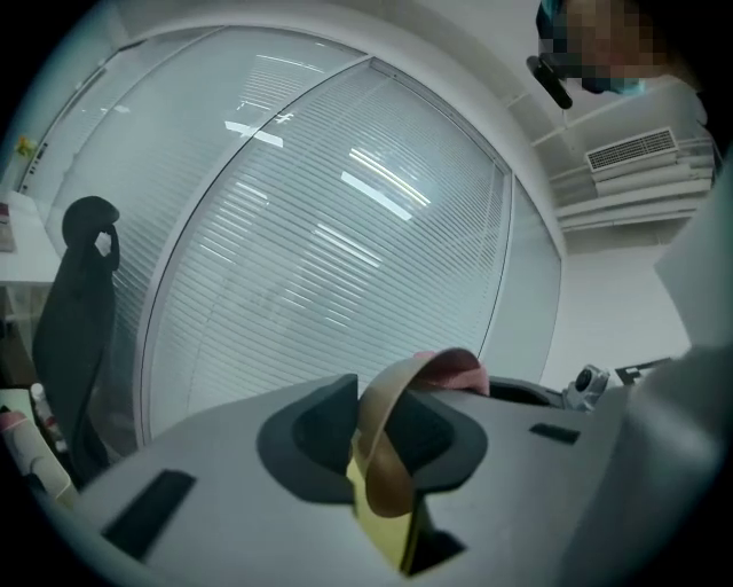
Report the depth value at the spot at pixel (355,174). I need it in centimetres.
approx. 44.6cm

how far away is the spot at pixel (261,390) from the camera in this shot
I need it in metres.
approx. 0.368m

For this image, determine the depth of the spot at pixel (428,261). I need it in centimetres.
approx. 54.0cm

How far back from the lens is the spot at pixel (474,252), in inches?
approx. 24.9in

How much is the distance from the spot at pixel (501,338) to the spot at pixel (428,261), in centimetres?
approx. 54.5cm

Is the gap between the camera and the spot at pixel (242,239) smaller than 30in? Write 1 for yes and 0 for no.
1

